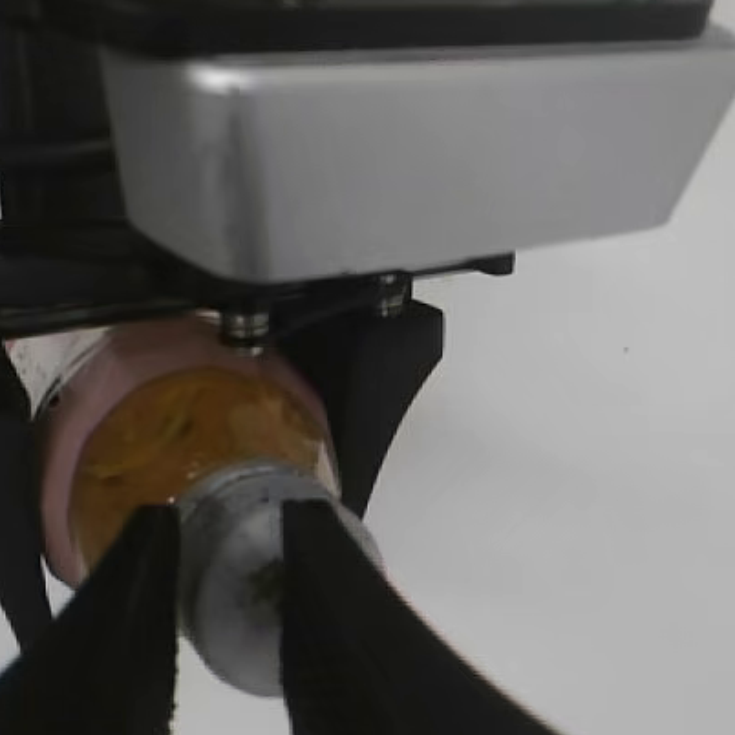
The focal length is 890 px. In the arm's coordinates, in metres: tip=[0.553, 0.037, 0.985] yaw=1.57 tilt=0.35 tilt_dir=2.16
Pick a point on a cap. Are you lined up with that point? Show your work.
Cap: pixel (242, 595)
Spot straight below the gripper: (235, 575)
Offset right in the picture ≈ -0.002 m
Offset up in the picture ≈ 0.002 m
Picture right, in the arm's axes = (cos(yaw), sin(yaw)) = (cos(1.57), sin(1.57)) = (0.001, 1.000)
Picture up, in the arm's axes = (-sin(yaw), cos(yaw)) = (-1.000, 0.001)
Move = offset right × picture right + offset up × picture up = -0.002 × (0.001, 1.000) + 0.002 × (-1.000, 0.001) = (-0.002, -0.002) m
Goal = tip + move = (0.553, 0.037) + (-0.002, -0.002) = (0.551, 0.035) m
Length of the move = √((-0.002)² + (-0.002)²) = 0.003 m
Lined up (within 0.02 m)? 0.003 < 0.02, so yes
